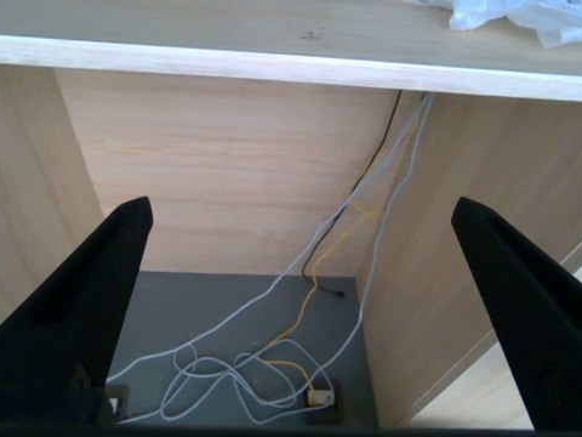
pixel (x=189, y=367) depth from viewpoint (mm): 1143
pixel (x=417, y=88) compared to pixel (x=330, y=231), nearer: pixel (x=417, y=88)
pixel (x=193, y=232) distance from viewpoint (mm): 1186
range to pixel (x=341, y=313) (mm): 1290
distance from camera to pixel (x=354, y=172) (mm): 1034
